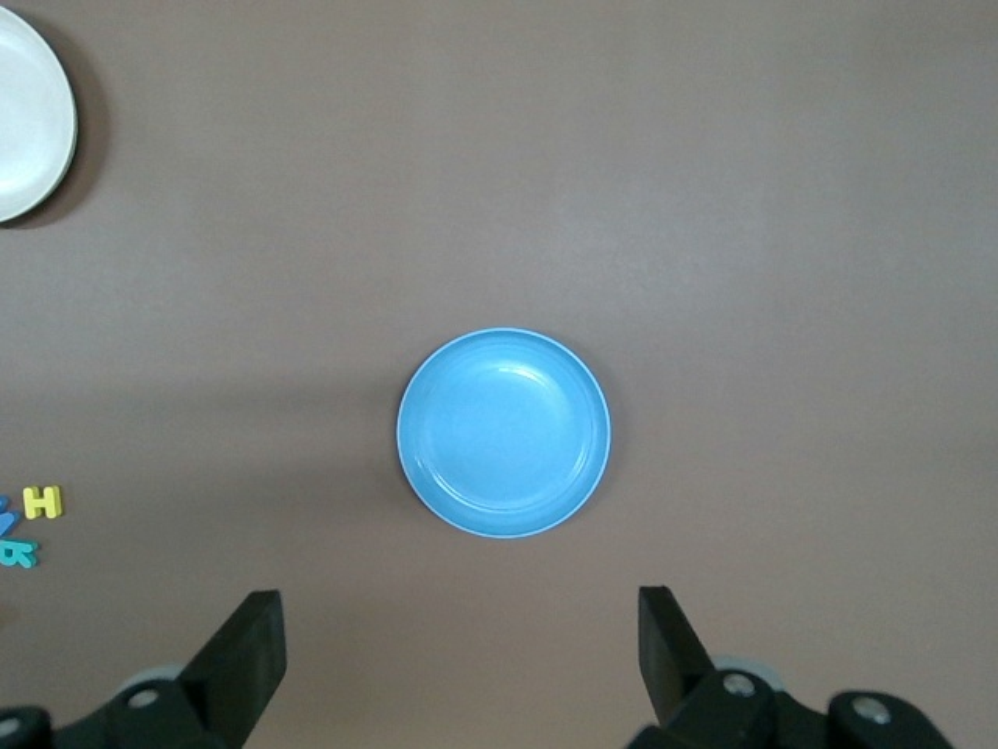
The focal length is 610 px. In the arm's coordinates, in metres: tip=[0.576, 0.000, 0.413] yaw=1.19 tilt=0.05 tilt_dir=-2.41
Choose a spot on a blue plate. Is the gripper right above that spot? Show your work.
Blue plate: pixel (504, 414)
Going straight down, the gripper lands at: (504, 398)
Gap right in the image: about -0.001 m
Gap up in the image: about -0.014 m
Image right, in the arm's axes = (cos(yaw), sin(yaw)) = (cos(1.19), sin(1.19)) = (0.372, 0.928)
Image up, in the arm's axes = (-sin(yaw), cos(yaw)) = (-0.928, 0.372)
Move = gap right * image right + gap up * image up = -0.001 * (0.372, 0.928) + (-0.014) * (-0.928, 0.372) = (0.013, -0.006) m
New position = tip + move = (0.576, 0.000) + (0.013, -0.006) = (0.589, -0.006) m
Length of the move = sqrt(0.013^2 + (-0.006)^2) = 0.014 m
Lined up (within 0.02 m)? 0.014 < 0.02, so yes
